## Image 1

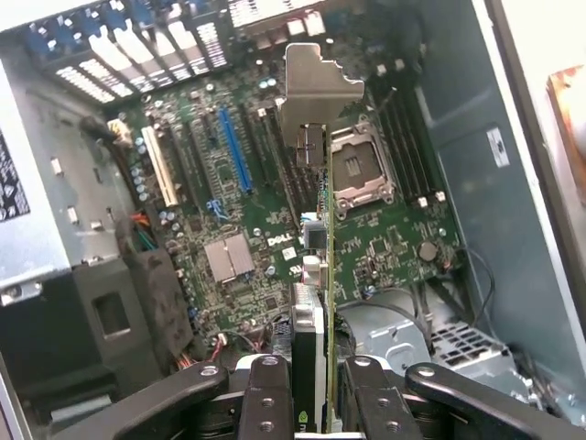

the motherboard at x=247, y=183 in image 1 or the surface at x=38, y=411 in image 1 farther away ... motherboard at x=247, y=183 in image 1
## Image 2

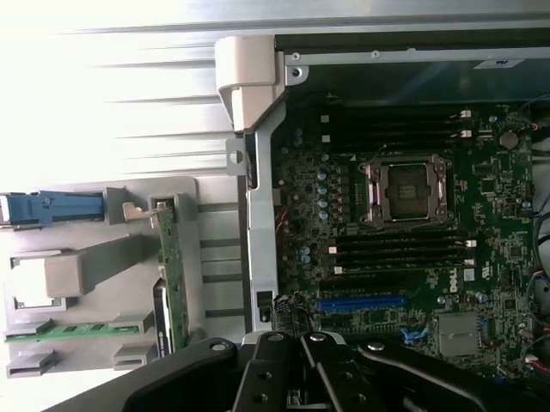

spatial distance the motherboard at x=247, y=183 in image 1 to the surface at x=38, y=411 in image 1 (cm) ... 25.6
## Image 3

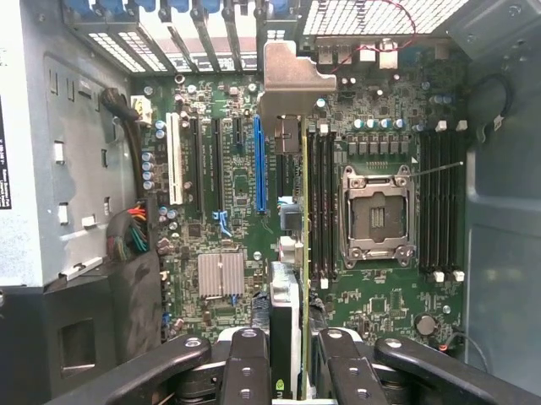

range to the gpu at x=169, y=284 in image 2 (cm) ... 30.0
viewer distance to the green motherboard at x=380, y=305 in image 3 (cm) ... 34.2
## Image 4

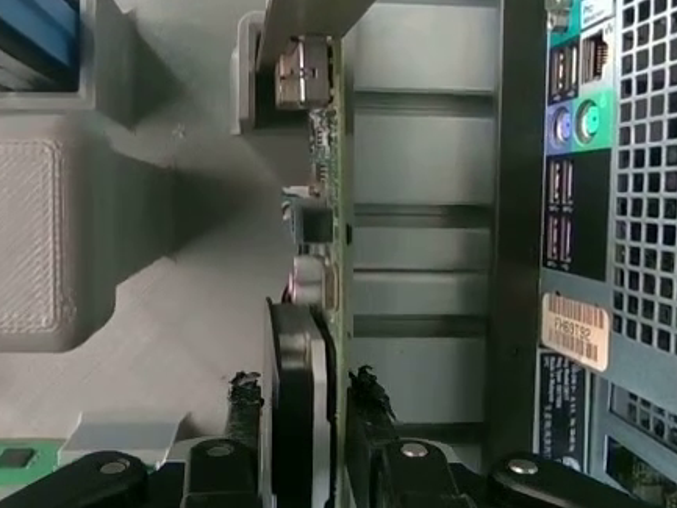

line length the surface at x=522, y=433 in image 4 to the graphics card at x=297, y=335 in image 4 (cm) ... 11.1
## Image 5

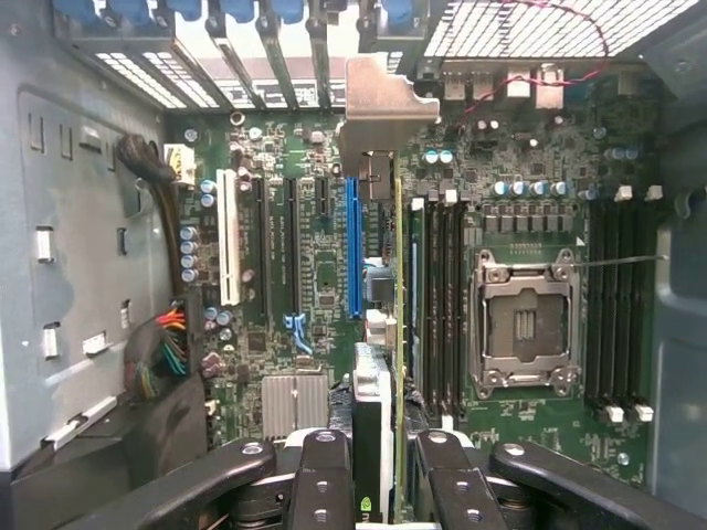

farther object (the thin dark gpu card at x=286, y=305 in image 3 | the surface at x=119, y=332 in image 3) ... surface at x=119, y=332 in image 3
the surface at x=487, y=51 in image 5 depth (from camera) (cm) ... 24.0
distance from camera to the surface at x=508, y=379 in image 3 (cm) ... 28.3
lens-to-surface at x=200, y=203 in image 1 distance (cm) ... 39.1
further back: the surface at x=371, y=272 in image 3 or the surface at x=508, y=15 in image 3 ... surface at x=371, y=272 in image 3
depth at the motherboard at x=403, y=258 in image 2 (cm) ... 36.2
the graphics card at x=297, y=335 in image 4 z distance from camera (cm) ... 14.5
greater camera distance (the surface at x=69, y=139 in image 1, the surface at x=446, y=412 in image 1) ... surface at x=69, y=139 in image 1
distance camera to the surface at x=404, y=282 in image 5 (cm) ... 29.2
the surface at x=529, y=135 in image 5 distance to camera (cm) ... 28.7
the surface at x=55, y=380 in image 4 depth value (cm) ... 20.7
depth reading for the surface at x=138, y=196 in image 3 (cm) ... 32.4
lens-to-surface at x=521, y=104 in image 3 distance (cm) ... 26.3
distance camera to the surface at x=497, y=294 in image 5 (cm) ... 29.0
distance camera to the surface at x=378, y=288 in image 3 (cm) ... 34.0
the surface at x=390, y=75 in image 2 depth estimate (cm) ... 25.2
